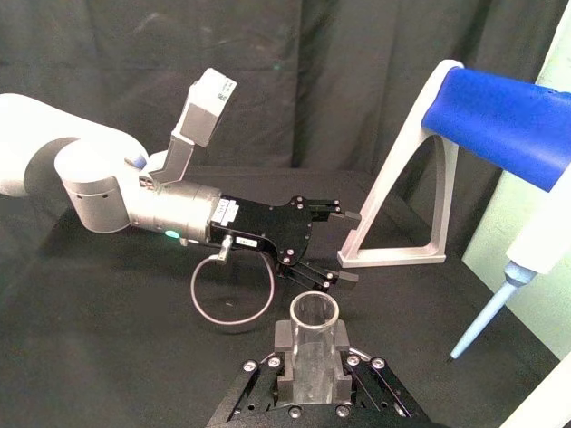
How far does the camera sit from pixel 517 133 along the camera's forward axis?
29.7cm

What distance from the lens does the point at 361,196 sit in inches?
28.27

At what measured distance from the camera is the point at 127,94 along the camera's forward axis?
0.697 m

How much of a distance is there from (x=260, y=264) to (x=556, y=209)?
0.335 meters

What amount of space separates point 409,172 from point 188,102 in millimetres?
713

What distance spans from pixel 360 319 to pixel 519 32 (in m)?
0.660

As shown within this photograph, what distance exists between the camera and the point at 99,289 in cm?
41.3

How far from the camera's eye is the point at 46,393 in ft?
0.990

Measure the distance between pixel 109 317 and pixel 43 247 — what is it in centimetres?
17.0

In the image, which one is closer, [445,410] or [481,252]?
[445,410]

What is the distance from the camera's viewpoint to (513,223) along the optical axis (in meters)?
0.796

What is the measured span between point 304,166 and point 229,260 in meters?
0.403

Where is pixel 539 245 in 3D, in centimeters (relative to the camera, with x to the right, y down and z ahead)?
(16.8, 2.1, 23.5)

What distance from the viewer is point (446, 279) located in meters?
0.507

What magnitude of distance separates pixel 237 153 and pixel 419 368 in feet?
1.838

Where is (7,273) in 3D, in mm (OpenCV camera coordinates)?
(-698, 150, 883)

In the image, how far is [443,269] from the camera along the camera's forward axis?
0.527 meters

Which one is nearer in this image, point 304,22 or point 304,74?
point 304,22

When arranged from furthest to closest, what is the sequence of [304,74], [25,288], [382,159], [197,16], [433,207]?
[433,207], [382,159], [304,74], [197,16], [25,288]

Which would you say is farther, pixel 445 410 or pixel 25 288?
pixel 25 288

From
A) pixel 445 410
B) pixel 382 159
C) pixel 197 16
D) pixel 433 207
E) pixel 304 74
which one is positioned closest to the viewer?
pixel 445 410

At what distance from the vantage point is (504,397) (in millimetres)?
353

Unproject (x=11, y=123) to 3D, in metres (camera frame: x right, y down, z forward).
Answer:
(-0.264, -0.087, 0.338)
